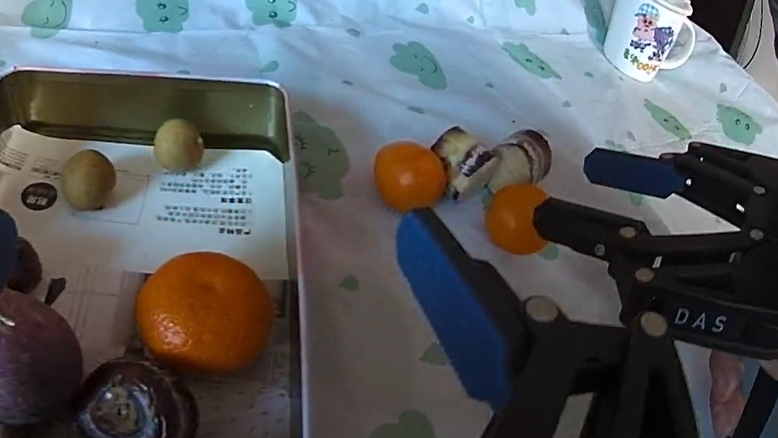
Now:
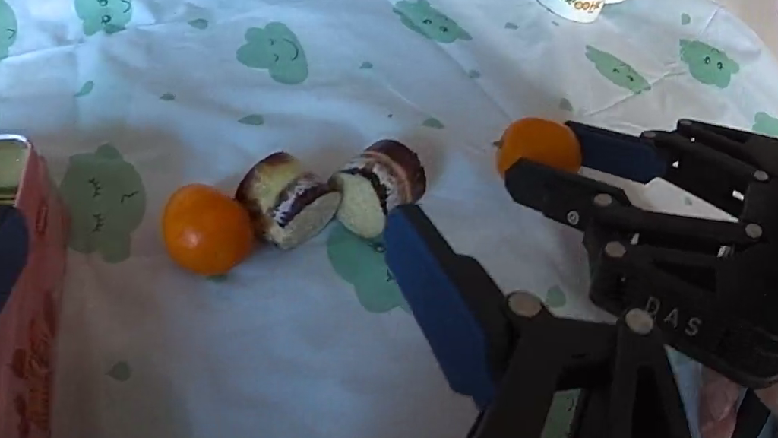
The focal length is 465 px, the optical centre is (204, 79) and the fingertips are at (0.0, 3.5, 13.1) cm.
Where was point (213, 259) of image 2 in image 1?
[423, 194]
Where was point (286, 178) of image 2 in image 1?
[469, 142]
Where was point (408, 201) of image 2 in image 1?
[541, 174]
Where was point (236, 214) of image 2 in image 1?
[437, 163]
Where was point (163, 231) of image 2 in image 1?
[375, 175]
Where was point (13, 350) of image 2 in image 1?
[300, 245]
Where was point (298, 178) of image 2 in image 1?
[477, 144]
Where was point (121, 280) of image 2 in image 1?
[338, 213]
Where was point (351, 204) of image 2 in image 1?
[504, 171]
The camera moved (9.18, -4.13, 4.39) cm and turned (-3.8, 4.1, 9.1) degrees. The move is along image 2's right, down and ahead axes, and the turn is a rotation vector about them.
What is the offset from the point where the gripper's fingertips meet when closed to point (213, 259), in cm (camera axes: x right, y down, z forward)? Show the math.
Match in image 1: (423, 194)
Lens distortion: too large to triangulate
Depth: about 16.5 cm
Right of the camera: about 0.4 cm
Down from the camera: about 6.7 cm
Offset = (right, down, depth) - fingertips = (0.4, 6.7, 16.5) - (0.0, 3.5, 13.1) = (0.4, 3.2, 3.4) cm
Between the fingers? no
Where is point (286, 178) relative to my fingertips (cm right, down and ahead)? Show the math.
Match in image 1: (469, 142)
Lens distortion: too large to triangulate
Depth: about 17.8 cm
Right of the camera = (x - centre x) * depth / focal length = (286 - 204) * 17.8 / 465 = 3.1 cm
Down from the camera = (y - centre y) * depth / focal length = (178 - 79) * 17.8 / 465 = 3.8 cm
Offset = (right, down, depth) - fingertips = (3.1, 3.8, 17.8) - (0.0, 3.5, 13.1) = (3.1, 0.3, 4.7) cm
Between the fingers? no
